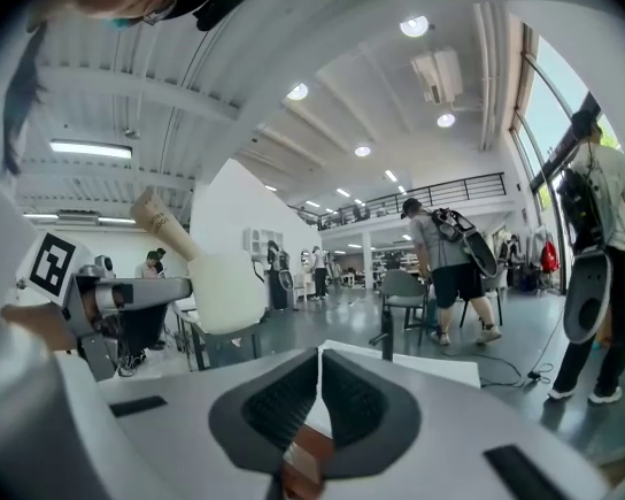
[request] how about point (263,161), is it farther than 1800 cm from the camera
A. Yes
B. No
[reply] B
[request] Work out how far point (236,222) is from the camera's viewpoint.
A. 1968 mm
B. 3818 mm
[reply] B
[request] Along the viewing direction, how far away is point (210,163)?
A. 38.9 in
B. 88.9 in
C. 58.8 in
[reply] B
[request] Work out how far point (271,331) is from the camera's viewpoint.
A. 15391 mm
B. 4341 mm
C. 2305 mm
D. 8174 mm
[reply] C
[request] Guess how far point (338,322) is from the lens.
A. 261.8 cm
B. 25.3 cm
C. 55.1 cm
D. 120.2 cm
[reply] A
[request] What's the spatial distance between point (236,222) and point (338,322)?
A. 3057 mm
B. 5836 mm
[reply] A
